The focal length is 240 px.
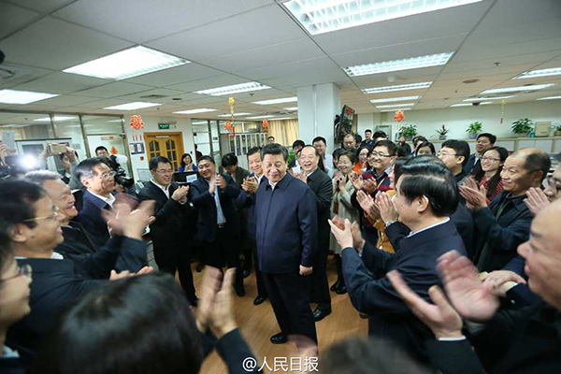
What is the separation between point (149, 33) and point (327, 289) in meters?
2.77

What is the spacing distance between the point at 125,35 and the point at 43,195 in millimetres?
1793

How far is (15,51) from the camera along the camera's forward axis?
2242 millimetres

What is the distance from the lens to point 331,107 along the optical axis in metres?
4.74

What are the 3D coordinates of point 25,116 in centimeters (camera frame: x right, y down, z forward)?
(-571, -158, 546)

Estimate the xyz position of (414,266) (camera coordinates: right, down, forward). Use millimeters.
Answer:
(504, 300, 916)

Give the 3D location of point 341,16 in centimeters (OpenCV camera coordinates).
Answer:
(53, -148, 211)

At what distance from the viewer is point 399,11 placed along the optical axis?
2.05 meters

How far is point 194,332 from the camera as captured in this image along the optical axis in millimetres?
539

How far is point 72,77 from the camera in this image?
314cm

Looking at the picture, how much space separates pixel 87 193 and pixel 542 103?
581 inches

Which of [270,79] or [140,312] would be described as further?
[270,79]

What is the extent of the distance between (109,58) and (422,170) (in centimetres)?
319

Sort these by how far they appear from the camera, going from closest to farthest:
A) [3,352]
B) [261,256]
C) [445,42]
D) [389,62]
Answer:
1. [3,352]
2. [261,256]
3. [445,42]
4. [389,62]

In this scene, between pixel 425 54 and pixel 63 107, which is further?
pixel 63 107

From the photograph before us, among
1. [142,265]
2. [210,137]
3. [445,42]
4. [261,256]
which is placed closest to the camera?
[142,265]

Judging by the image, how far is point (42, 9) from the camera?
162 centimetres

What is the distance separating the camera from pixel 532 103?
9.93 metres

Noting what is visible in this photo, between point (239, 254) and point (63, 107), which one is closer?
point (239, 254)

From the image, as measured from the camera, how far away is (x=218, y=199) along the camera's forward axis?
8.46ft

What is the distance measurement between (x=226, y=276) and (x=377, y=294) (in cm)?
58

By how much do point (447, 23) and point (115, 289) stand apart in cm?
309

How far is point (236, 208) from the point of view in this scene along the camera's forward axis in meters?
2.75
